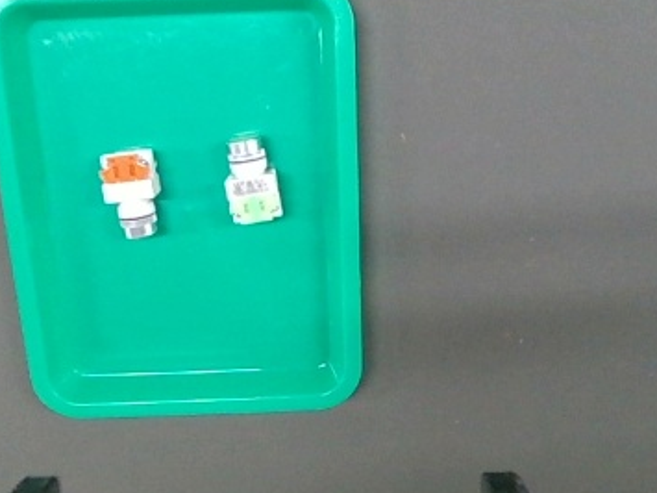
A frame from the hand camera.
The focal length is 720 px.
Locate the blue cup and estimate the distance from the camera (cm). I can't see the blue cup here.
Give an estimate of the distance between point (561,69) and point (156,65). ~30.3 centimetres.
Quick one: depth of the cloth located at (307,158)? I'd need a view that shows the cloth, and this one doesn't.
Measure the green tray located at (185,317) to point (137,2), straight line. ~24.4 centimetres.
